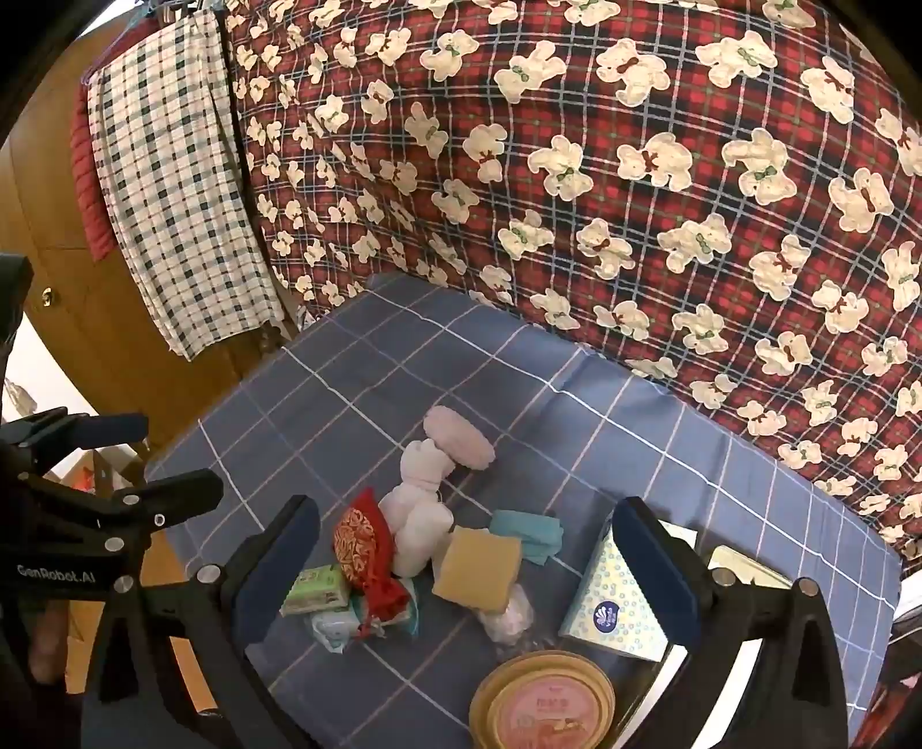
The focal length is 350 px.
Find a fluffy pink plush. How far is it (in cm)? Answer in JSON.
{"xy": [446, 427], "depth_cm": 33.9}
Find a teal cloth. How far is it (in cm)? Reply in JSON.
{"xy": [539, 532], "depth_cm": 31.6}
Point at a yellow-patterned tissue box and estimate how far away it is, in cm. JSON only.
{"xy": [609, 612], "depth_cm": 23.1}
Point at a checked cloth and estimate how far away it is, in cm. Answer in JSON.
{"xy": [196, 190], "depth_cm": 56.9}
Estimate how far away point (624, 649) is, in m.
0.209
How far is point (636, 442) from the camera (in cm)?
39.3
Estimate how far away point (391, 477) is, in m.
0.375
